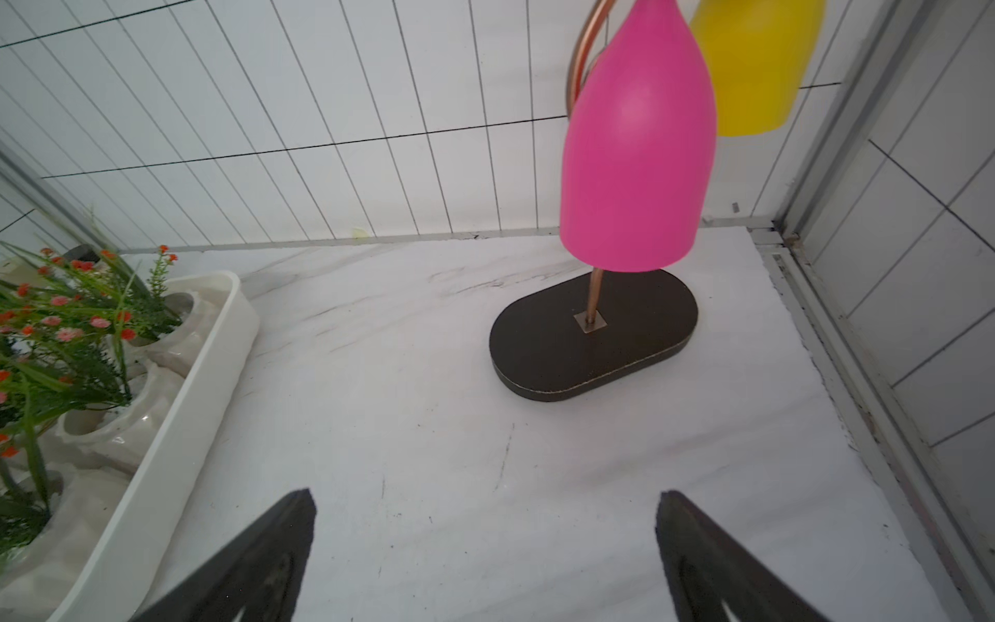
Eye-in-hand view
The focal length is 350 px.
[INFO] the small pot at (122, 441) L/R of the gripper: Left.
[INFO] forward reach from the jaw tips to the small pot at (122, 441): 162 mm.
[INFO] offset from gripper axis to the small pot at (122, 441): 322 mm to the left / 147 mm down.
